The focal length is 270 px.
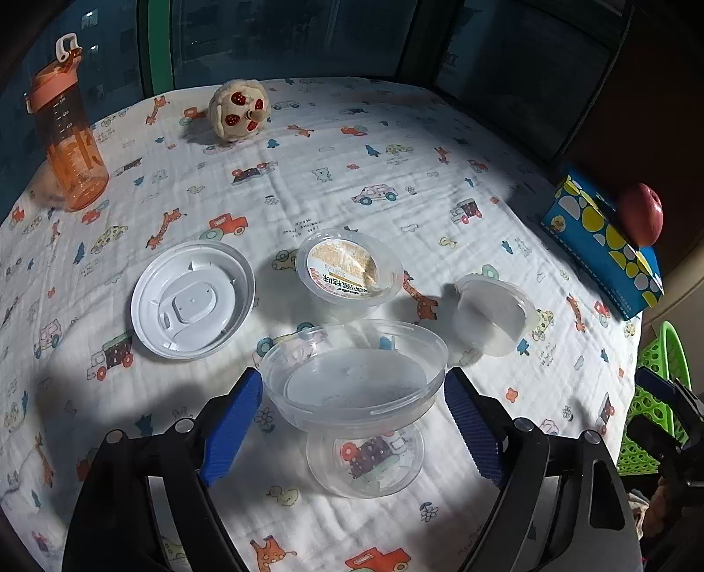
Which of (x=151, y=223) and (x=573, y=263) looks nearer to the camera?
(x=151, y=223)

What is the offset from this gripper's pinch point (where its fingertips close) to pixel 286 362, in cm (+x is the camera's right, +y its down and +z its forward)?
(-3.8, 0.2, 2.1)

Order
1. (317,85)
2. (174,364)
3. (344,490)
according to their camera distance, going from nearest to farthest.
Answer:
1. (344,490)
2. (174,364)
3. (317,85)

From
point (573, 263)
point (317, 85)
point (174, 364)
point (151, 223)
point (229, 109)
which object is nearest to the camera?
point (174, 364)

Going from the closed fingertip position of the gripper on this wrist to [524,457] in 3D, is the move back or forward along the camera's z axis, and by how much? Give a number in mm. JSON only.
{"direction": "back", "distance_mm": 75}

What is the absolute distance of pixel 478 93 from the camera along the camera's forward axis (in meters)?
0.520

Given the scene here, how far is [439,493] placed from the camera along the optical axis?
0.443ft

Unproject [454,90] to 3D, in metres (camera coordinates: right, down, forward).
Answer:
(0.294, -0.594, 0.559)

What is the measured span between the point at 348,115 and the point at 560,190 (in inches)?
13.51

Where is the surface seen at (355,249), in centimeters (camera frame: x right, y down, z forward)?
(0.3, -3.5, 18.8)

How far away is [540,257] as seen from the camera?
0.268 m

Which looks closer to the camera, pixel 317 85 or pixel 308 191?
pixel 308 191

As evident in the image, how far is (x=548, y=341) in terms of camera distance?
0.209 m

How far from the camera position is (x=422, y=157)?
33.2cm

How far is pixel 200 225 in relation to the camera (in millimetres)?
213

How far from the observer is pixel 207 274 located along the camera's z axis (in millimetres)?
186

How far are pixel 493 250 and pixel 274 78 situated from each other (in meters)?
0.500

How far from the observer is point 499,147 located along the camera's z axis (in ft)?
1.427

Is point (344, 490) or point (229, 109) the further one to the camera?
point (229, 109)

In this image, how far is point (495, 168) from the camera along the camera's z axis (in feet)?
1.209

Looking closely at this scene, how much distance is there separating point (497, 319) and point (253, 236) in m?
0.198

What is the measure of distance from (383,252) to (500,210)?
21.8cm

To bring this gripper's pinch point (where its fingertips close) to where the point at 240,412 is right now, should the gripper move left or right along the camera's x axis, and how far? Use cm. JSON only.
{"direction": "left", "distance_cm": 4.2}

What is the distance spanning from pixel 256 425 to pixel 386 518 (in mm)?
99

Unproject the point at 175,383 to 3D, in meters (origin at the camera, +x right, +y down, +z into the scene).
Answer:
(-0.115, 0.056, 0.145)

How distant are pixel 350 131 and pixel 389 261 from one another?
10.39 inches

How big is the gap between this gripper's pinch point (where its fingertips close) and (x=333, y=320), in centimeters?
6.2
